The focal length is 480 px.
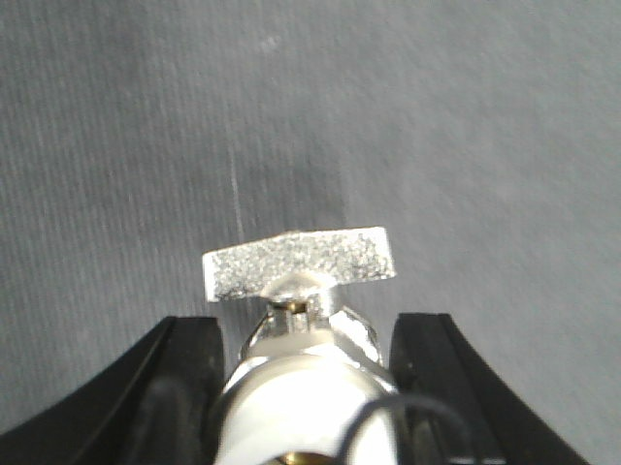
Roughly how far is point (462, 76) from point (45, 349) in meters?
0.169

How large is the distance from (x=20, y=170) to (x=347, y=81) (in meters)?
0.109

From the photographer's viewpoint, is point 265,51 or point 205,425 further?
point 265,51

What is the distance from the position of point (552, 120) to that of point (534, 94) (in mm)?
12

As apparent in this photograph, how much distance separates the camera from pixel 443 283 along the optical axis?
173 mm

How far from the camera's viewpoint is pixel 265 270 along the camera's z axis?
0.110 meters

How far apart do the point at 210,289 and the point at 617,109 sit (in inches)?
6.03

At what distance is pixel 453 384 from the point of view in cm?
8.2

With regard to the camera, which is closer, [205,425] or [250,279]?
[205,425]

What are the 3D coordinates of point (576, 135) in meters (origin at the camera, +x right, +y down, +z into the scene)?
(0.097, -0.027, 0.168)

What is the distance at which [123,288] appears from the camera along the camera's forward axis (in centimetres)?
16.4

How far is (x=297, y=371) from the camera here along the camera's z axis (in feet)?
0.301

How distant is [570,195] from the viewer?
172 mm

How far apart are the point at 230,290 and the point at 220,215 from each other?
56mm

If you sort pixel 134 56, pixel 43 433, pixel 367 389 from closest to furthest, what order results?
pixel 43 433 → pixel 367 389 → pixel 134 56

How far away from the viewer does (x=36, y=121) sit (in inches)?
5.97

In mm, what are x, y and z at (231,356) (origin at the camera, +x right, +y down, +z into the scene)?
(-25, 53, 176)

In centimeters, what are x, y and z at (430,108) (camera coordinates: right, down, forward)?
(4.4, -3.5, 16.2)

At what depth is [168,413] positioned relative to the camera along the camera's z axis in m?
0.079

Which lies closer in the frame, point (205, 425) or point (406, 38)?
point (205, 425)

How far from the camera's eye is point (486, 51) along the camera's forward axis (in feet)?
0.526

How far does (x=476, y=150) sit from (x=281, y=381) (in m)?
0.113

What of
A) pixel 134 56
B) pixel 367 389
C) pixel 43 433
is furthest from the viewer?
pixel 134 56
